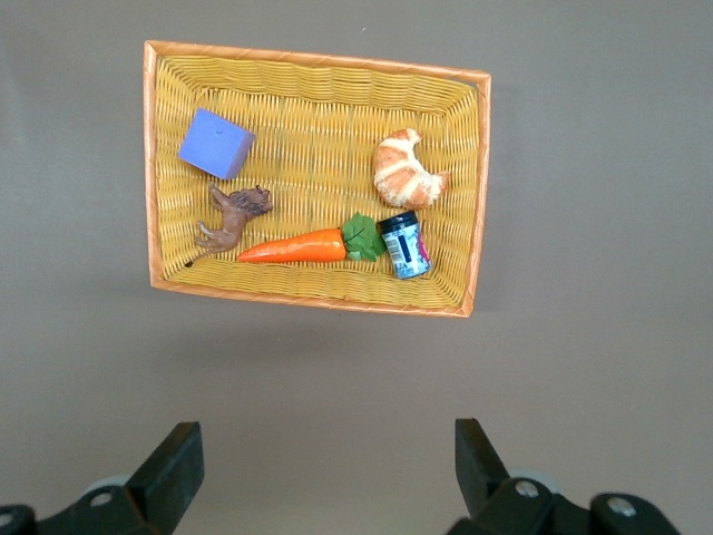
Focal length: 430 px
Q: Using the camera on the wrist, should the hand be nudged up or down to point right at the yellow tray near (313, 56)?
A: up
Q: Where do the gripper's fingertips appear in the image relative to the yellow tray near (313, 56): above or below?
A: Below.
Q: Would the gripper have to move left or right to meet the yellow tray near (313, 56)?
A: left
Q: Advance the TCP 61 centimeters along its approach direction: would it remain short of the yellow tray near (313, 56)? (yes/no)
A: No.
